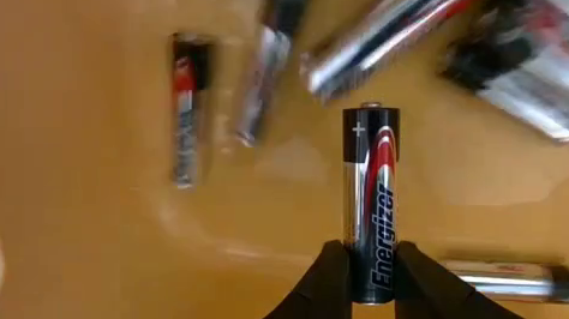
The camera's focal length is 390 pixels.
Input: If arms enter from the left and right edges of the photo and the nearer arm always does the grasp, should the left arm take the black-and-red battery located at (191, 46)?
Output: yes
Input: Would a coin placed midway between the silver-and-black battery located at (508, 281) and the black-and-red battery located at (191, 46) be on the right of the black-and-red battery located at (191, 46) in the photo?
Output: yes
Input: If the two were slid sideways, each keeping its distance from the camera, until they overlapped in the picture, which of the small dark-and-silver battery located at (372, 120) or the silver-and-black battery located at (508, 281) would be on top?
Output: the small dark-and-silver battery
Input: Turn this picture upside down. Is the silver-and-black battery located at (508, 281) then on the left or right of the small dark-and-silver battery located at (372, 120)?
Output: left
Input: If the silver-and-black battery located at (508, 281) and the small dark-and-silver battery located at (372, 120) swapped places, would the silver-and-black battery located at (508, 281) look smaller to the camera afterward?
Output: no
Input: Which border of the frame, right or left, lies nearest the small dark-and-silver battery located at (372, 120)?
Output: right
